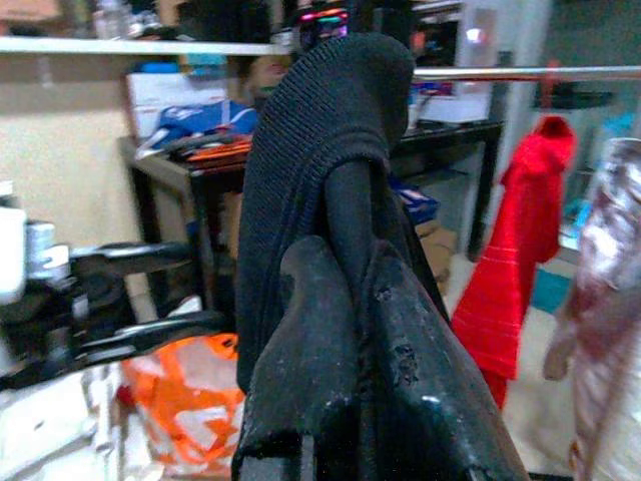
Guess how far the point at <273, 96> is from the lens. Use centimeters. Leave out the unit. 11.1
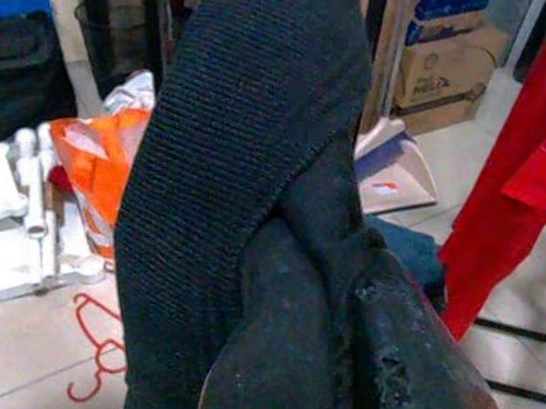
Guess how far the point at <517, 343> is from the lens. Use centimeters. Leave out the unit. 97.3
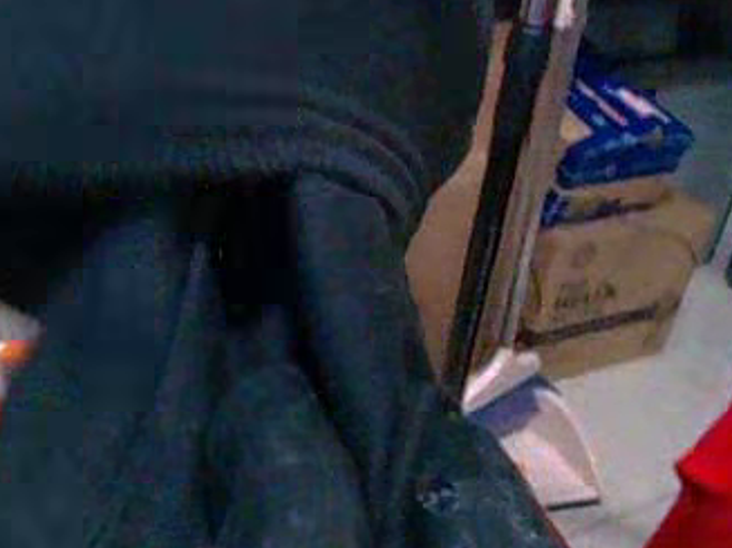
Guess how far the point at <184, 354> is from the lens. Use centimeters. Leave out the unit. 9.8
